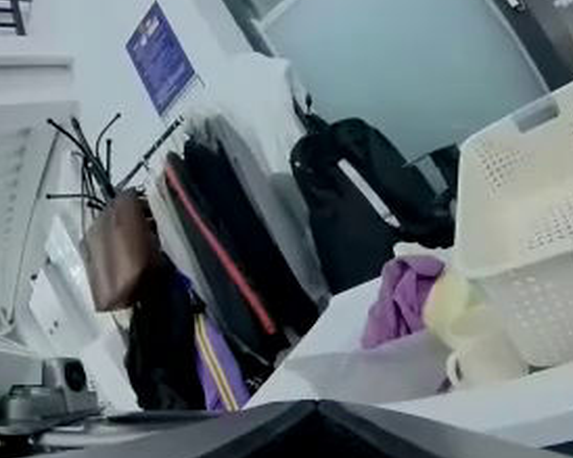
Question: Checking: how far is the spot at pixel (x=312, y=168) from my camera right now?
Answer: roughly 31.6 in

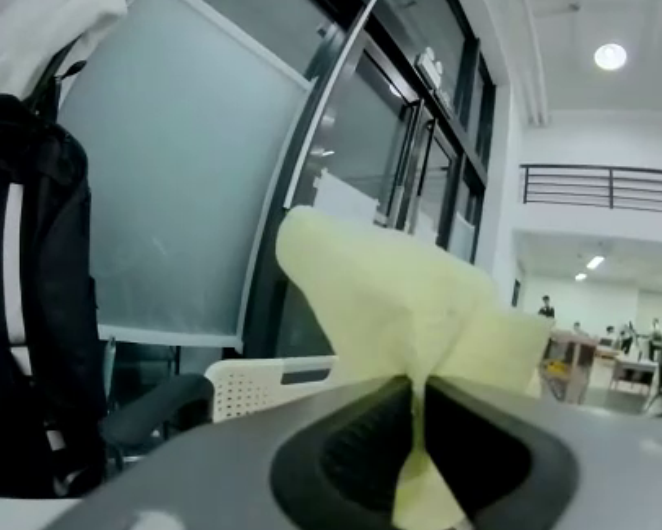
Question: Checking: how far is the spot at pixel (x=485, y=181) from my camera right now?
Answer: roughly 107.9 in

